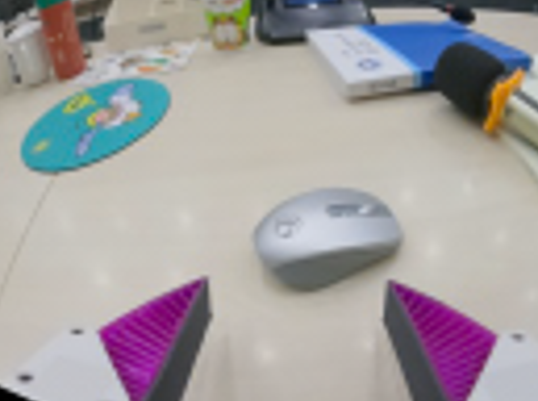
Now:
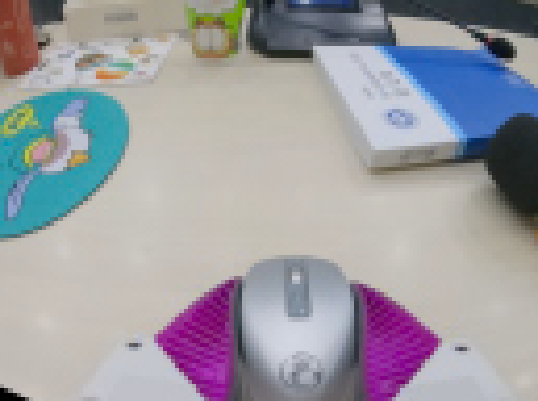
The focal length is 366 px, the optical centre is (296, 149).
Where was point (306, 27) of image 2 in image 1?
[301, 20]
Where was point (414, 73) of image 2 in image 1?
[385, 38]
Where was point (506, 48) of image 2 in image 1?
[465, 13]
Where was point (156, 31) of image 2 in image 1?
[182, 36]
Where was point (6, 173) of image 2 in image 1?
[73, 132]
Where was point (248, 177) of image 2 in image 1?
[259, 112]
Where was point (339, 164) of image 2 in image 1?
[326, 100]
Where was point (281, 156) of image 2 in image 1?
[283, 99]
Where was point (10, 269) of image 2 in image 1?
[81, 184]
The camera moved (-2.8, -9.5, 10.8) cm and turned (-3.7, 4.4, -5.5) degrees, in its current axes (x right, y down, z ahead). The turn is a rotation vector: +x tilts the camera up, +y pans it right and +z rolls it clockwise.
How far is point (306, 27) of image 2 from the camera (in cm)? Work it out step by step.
Match in image 1: (301, 20)
Lens distortion: too large to triangulate
Depth ≈ 47.3 cm
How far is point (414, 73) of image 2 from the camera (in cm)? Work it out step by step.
Match in image 1: (385, 38)
Lens distortion: too large to triangulate
Depth ≈ 40.4 cm
